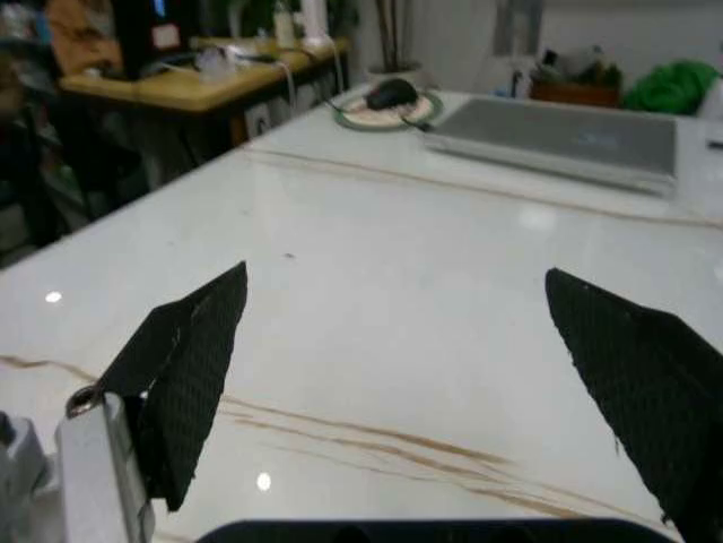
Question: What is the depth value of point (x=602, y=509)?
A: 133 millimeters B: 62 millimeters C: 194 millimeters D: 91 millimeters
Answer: C

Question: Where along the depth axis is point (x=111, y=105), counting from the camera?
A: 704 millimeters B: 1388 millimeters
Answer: B

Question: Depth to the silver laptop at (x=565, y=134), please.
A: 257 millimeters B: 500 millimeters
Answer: B

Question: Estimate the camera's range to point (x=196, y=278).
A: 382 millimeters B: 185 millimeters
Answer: A

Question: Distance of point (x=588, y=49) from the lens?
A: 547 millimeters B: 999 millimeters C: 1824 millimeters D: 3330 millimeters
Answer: C

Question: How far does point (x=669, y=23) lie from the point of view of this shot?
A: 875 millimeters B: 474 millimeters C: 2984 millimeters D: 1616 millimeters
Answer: D

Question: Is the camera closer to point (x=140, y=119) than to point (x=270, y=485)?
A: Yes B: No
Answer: B

